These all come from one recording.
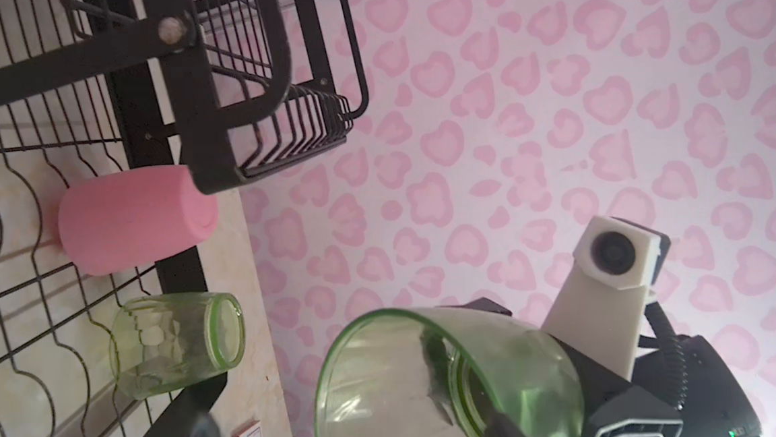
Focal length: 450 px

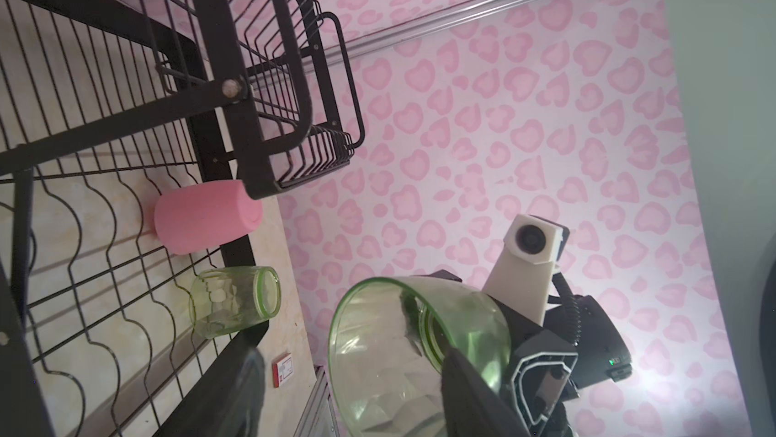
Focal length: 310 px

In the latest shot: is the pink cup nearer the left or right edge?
left

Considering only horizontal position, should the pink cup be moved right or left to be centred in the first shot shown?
right

